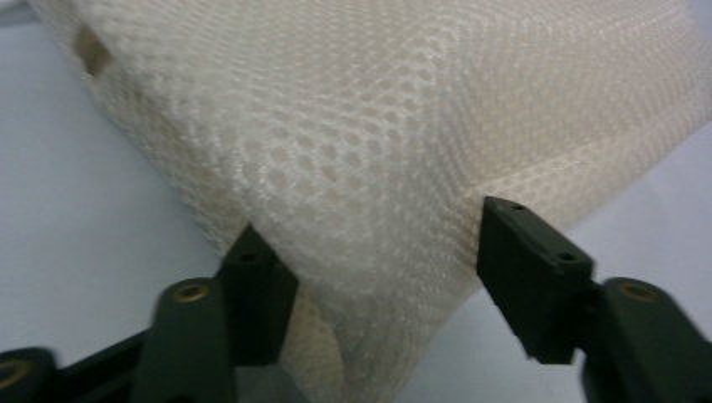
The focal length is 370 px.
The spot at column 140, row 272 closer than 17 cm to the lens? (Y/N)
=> Y
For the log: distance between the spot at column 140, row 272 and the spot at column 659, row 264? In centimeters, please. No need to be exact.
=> ~24 cm
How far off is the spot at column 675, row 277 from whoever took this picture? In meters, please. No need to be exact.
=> ~0.19 m
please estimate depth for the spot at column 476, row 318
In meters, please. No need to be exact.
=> ~0.15 m
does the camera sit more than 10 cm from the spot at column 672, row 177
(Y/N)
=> Y
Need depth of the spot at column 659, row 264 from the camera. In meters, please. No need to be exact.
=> ~0.19 m
